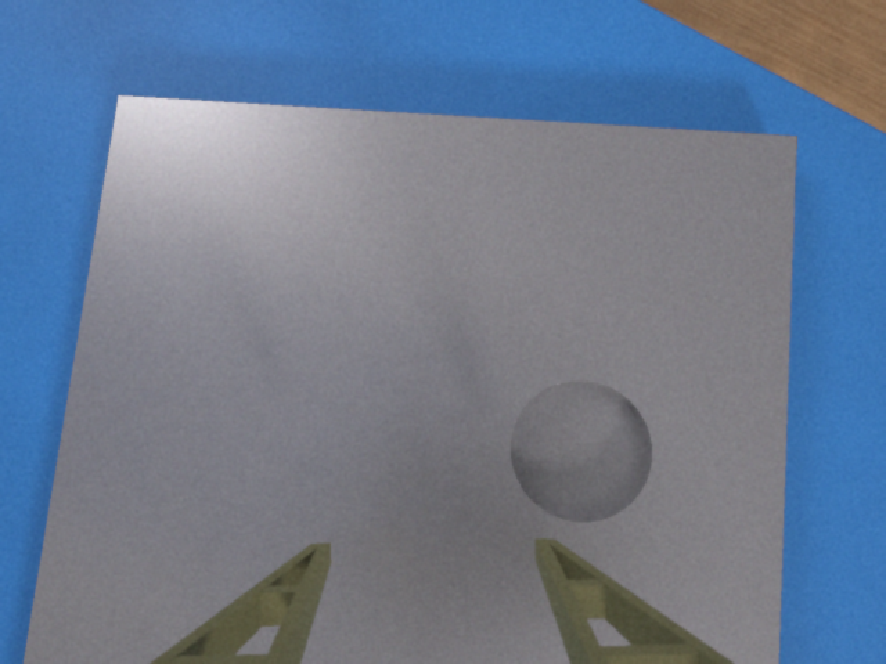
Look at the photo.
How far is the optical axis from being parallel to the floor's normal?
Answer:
about 8°
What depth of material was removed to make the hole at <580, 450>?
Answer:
about 0.8 cm
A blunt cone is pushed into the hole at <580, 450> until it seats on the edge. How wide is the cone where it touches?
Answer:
about 3.3 cm
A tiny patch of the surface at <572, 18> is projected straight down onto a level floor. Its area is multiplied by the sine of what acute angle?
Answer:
about 90°
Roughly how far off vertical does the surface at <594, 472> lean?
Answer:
about 90°
